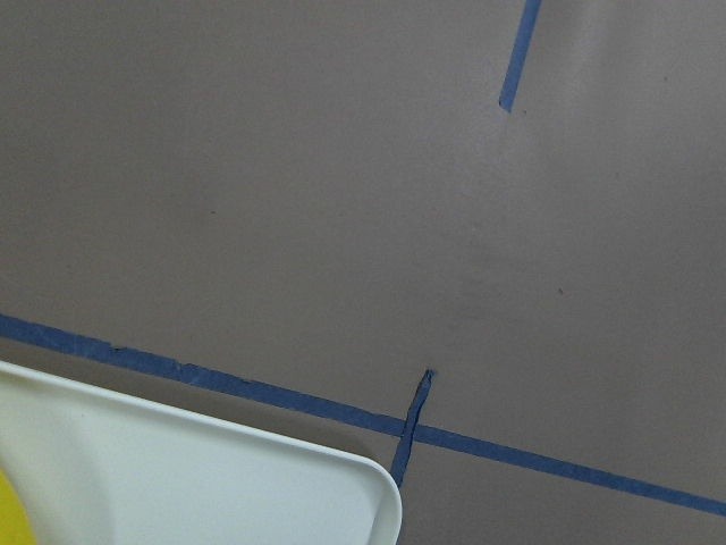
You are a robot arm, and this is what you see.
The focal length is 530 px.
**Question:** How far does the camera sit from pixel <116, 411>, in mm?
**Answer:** I'd estimate 251 mm.

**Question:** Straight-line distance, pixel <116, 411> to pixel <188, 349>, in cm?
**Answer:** I'd say 4.3 cm.

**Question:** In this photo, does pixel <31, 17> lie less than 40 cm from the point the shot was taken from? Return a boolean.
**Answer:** True

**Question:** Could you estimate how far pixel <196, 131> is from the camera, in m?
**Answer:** The depth is 0.267 m.

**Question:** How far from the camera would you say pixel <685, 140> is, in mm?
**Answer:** Pixel <685, 140> sits about 385 mm away.

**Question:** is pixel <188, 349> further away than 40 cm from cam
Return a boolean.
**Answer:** False

